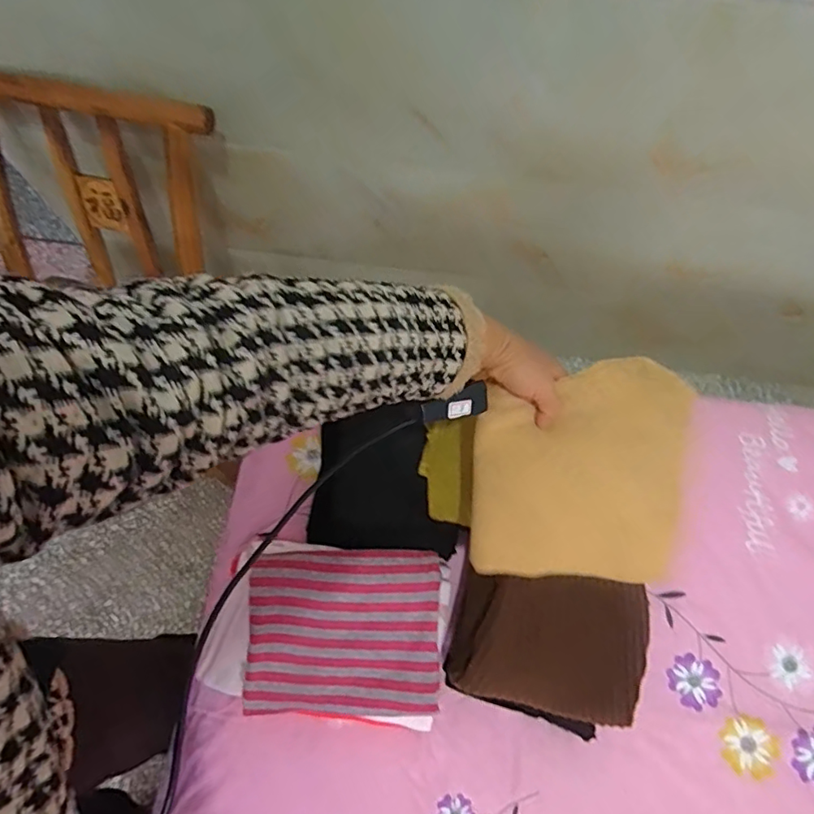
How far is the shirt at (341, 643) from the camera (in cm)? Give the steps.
Opposite edges: (249, 633), (439, 634)
Actual size ≈ 21.0 cm
Apparent size = sqrt((439 - 249)^2 + (634 - 633)^2) = 190 px
Focal length ≈ 530 px
Depth = focal length * actual size / apparent size = 530 * 21.0 / 190 = 58.6 cm
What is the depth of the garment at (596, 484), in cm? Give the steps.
Opposite edges: (472, 464), (686, 464)
Actual size ≈ 20.4 cm
Apparent size = 686 - 472 = 214 px
Depth = focal length * actual size / apparent size = 530 * 20.4 / 214 = 50.5 cm
